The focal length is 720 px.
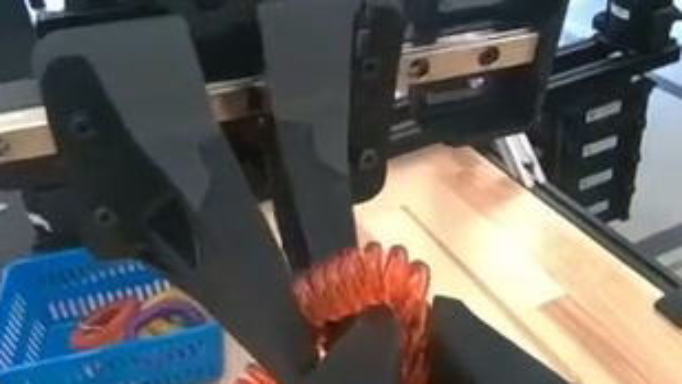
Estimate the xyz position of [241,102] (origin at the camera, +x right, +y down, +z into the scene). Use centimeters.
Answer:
(-2.3, -2.0, 16.6)

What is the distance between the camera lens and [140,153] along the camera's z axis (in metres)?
0.14

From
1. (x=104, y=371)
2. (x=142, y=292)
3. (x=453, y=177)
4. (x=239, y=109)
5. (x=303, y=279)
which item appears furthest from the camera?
(x=453, y=177)

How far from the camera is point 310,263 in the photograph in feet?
0.41

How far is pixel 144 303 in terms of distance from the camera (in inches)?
20.08

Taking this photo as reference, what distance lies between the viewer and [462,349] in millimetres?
86

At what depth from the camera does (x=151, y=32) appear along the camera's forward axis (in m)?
0.14

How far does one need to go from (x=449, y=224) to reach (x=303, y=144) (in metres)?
0.46

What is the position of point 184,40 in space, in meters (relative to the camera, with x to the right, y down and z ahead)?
(-0.031, -0.029, 0.141)

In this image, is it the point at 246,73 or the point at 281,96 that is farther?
the point at 246,73

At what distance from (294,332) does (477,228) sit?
0.47 m

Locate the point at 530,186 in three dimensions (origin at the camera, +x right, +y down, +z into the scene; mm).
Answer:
(163, -5, 614)

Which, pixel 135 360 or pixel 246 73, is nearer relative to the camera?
pixel 246 73

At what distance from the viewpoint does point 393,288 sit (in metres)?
0.11

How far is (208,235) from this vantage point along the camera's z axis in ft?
0.41

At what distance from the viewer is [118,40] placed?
13.8 cm

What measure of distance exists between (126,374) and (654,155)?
2.08 metres

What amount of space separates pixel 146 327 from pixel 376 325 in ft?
1.38

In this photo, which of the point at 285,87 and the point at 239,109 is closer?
the point at 285,87

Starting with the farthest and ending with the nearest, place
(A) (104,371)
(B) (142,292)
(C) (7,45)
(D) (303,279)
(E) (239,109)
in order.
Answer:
(B) (142,292) > (C) (7,45) > (A) (104,371) > (E) (239,109) > (D) (303,279)

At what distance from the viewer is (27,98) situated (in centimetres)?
16.2

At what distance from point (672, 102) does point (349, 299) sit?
2.62 meters

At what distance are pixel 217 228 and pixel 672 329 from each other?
419 mm
